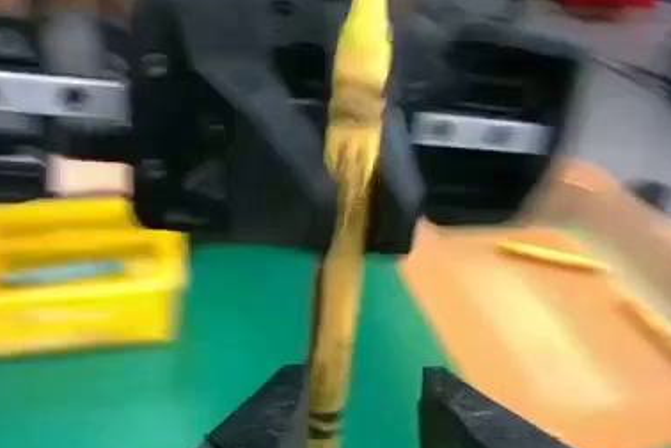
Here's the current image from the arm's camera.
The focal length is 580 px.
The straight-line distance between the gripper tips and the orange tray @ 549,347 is 33.5 cm.
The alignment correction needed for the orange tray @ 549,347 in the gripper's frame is 15.1 cm to the right and 11.9 cm down.
